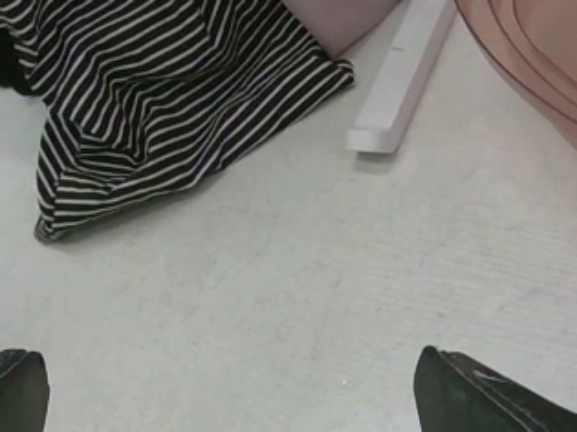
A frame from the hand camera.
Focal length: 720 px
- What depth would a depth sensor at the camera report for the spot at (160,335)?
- It's roughly 494 millimeters from the lens.
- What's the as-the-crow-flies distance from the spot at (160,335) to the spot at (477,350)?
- About 215 millimeters.
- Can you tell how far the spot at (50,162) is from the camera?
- The camera is 581 millimeters from the spot at (50,162).
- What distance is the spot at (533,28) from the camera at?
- Around 479 millimeters.
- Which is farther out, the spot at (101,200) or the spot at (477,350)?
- It's the spot at (101,200).
